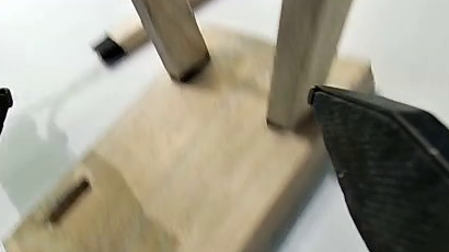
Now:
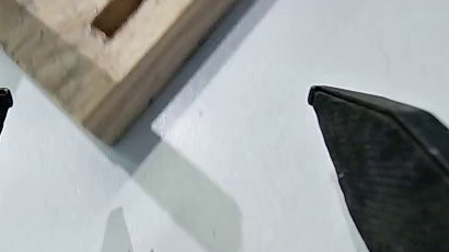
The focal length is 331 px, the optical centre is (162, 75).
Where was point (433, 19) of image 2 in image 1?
hidden
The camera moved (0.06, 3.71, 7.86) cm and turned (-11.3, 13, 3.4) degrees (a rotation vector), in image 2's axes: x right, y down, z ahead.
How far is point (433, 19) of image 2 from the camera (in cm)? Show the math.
Match in image 1: hidden, so can't triangulate
Estimated depth: about 12.6 cm
